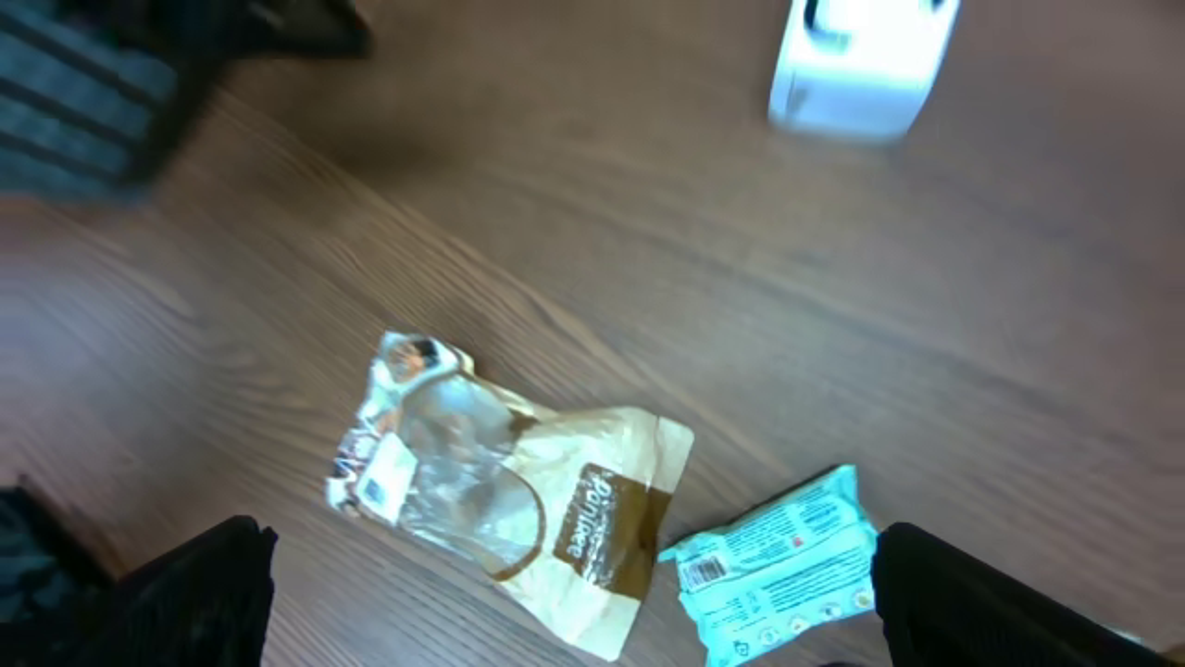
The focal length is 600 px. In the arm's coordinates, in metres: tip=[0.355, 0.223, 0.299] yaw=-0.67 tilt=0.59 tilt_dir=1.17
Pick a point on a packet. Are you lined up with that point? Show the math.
Packet: at (774, 571)
Spot straight below the gripper: (671, 446)
Error right in the image ≈ 0.060 m
Error up in the image ≈ -0.071 m
Image right, in the arm's axes = (cos(yaw), sin(yaw)) = (cos(-0.67), sin(-0.67)) = (0.784, -0.621)
Image up, in the arm's axes = (-sin(yaw), cos(yaw)) = (0.621, 0.784)
Move = error right * image right + error up * image up = 0.060 * (0.784, -0.621) + (-0.071) * (0.621, 0.784) = (0.003, -0.093) m
New position = tip + move = (0.355, 0.223) + (0.003, -0.093) = (0.358, 0.130) m
Length of the move = sqrt(0.003^2 + (-0.093)^2) = 0.093 m
Lined up (within 0.02 m)? 0.093 >= 0.02, so no
